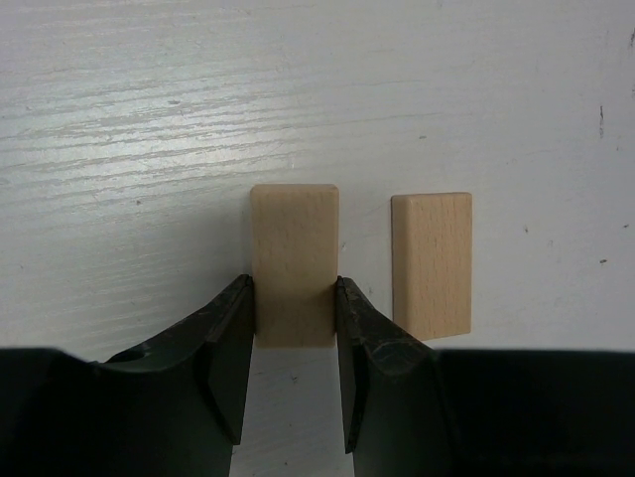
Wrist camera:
Give me the width of the pale tan block at pixel (294, 218), please. Answer in cm.
Answer:
2.9 centimeters.
In the real world, how long is the pale tan block at pixel (294, 218)? Answer in cm.
Answer:
5.8 centimeters.
Looking at this photo, what's the depth of the pale tan block at pixel (294, 218)? Answer in cm.
Answer:
13.0 centimeters.
